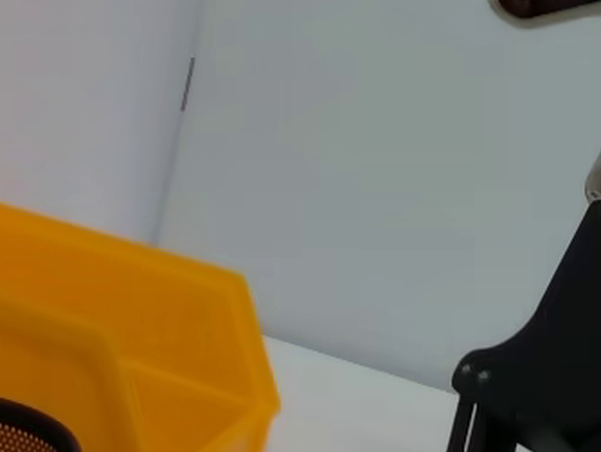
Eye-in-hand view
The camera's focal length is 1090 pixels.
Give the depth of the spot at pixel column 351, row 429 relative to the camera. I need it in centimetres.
73.2 cm
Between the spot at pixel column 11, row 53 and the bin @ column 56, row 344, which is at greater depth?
the spot at pixel column 11, row 53
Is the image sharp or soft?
Rather soft and slightly blurry
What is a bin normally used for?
Holding or storing items
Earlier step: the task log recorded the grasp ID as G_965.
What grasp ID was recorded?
G_965
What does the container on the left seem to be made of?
It seems to be made of plastic.
